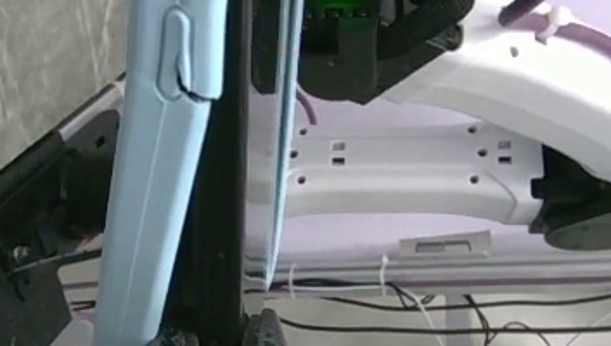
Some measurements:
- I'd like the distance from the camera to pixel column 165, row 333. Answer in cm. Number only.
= 11.9
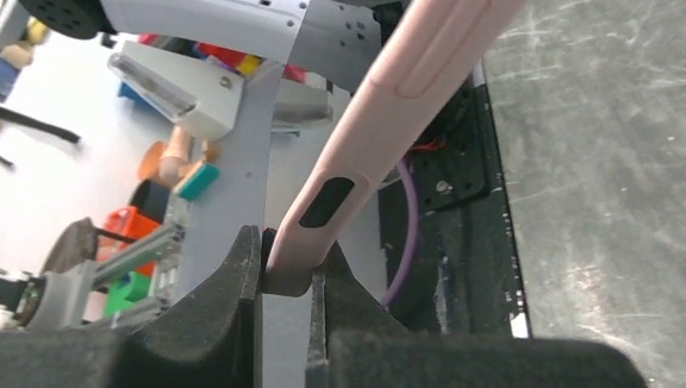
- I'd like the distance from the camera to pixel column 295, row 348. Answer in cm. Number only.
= 51.0
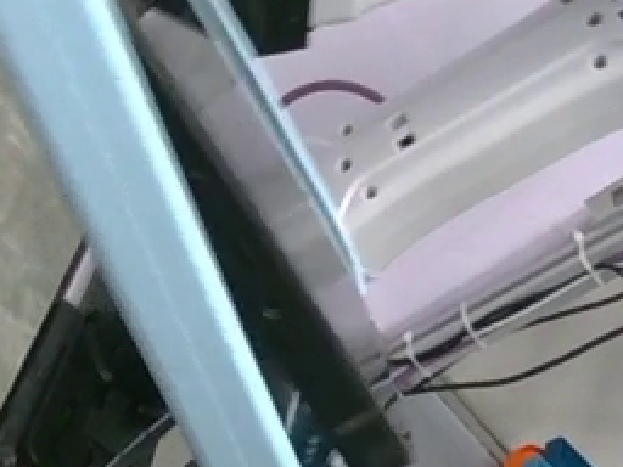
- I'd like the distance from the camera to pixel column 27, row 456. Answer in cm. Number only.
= 47.4
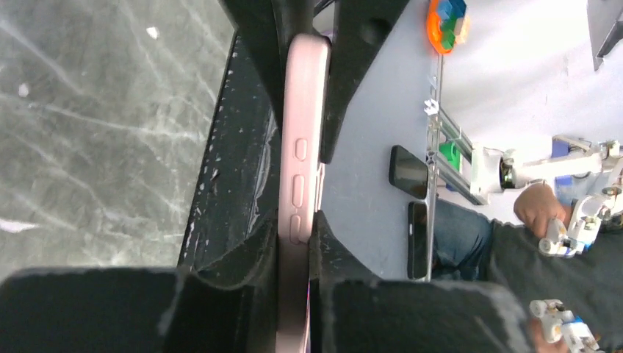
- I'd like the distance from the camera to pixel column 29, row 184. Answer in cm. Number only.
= 20.5
